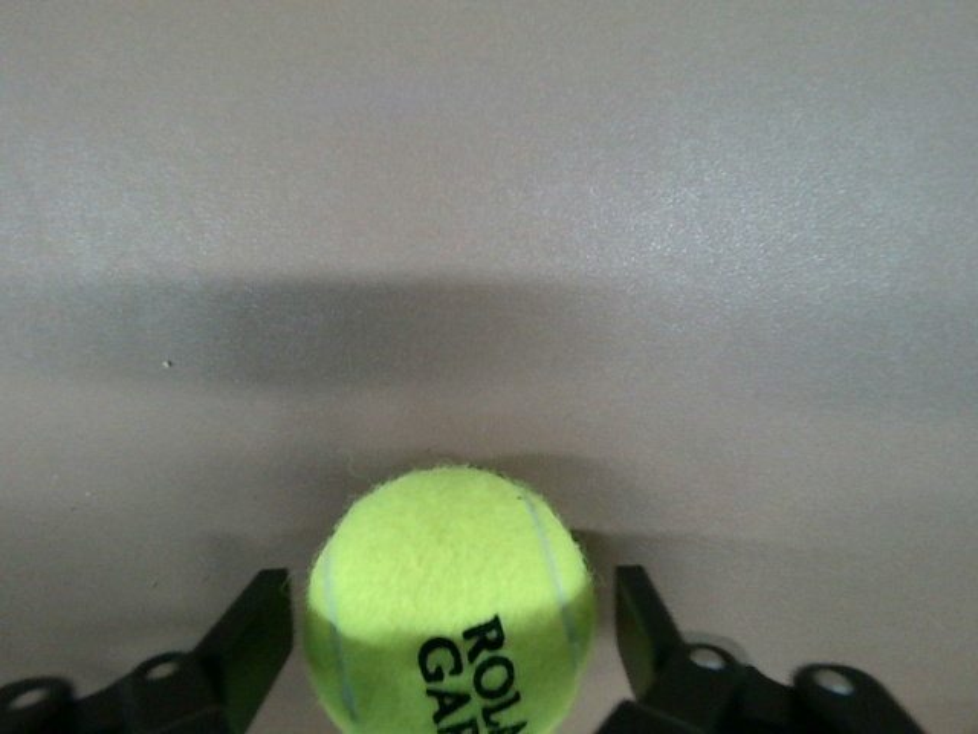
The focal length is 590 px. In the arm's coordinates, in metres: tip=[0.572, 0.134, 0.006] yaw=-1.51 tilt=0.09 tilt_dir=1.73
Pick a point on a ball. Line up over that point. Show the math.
Ball: pixel (453, 604)
Going straight down, the gripper lands at: (453, 584)
Offset right in the picture: about 0.006 m
Offset up in the picture: about 0.018 m, ignoring height (the point only appears below the landing spot because of the viewpoint)
Picture right, in the arm's axes = (cos(yaw), sin(yaw)) = (cos(-1.51), sin(-1.51)) = (0.061, -0.998)
Picture up, in the arm's axes = (-sin(yaw), cos(yaw)) = (0.998, 0.061)
Move = offset right * picture right + offset up * picture up = 0.006 * (0.061, -0.998) + 0.018 * (0.998, 0.061) = (0.018, -0.005) m
Goal = tip + move = (0.572, 0.134) + (0.018, -0.005) = (0.590, 0.129) m
Distance to move = sqrt(0.018^2 + (-0.005)^2) = 0.019 m
Lined up before the move (within 0.02 m)? 0.019 < 0.02, so yes
